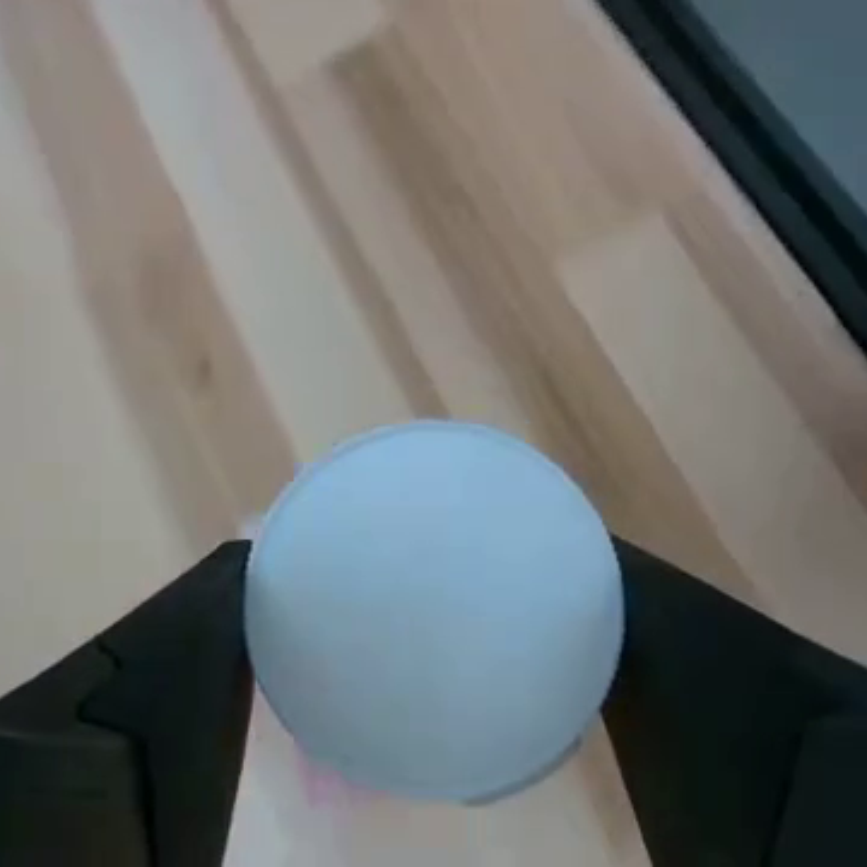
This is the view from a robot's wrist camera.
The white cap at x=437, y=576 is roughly 1.7 inches across.
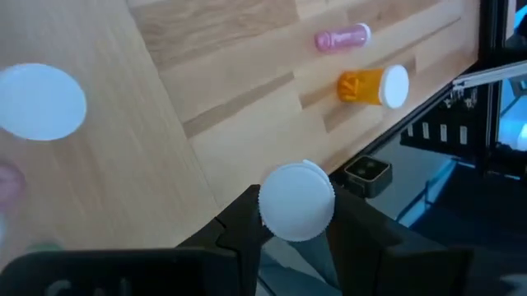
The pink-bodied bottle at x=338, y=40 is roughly 0.9 inches across.
